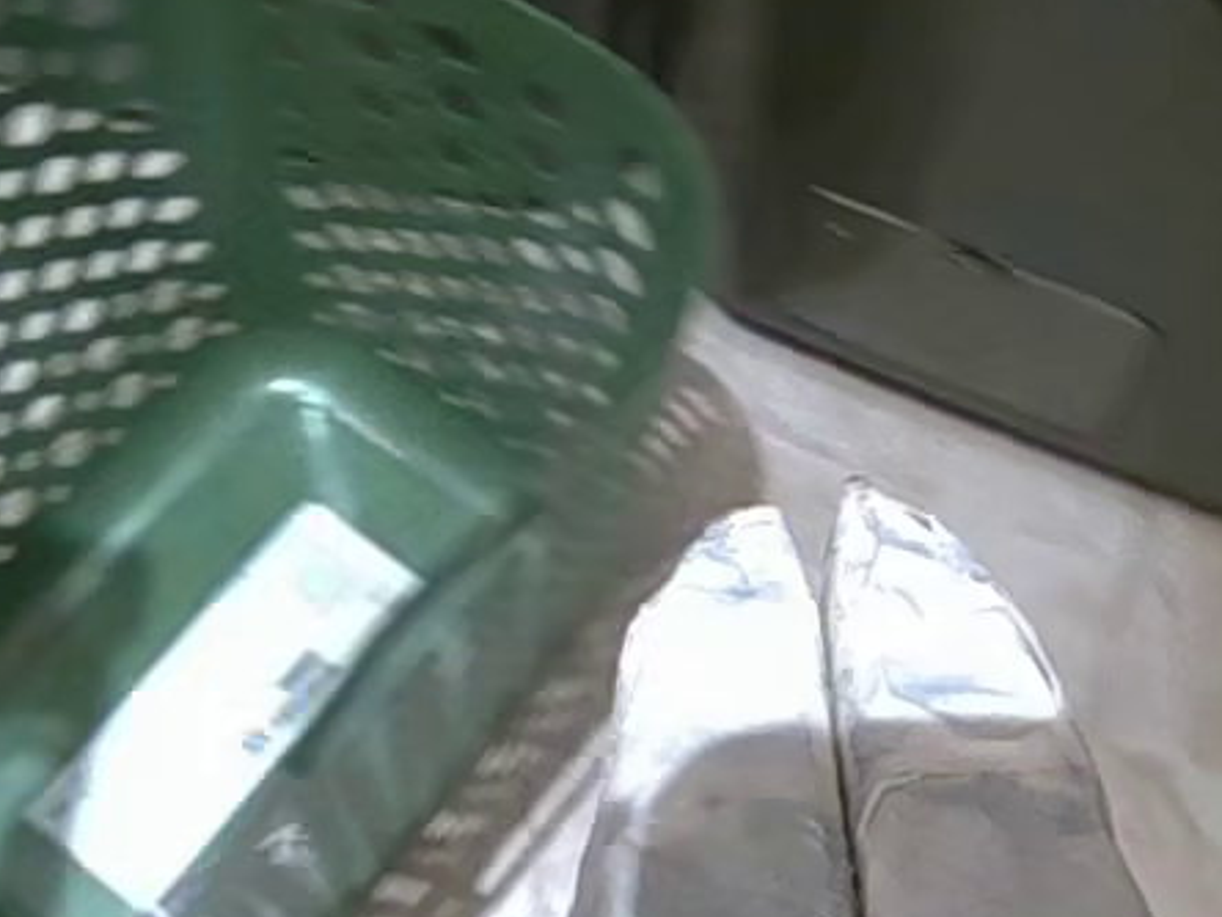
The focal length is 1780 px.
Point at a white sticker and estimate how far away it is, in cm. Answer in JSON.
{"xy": [141, 808], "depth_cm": 78.8}
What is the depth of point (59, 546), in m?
0.803
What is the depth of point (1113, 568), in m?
0.831
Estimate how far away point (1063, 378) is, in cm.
77.0
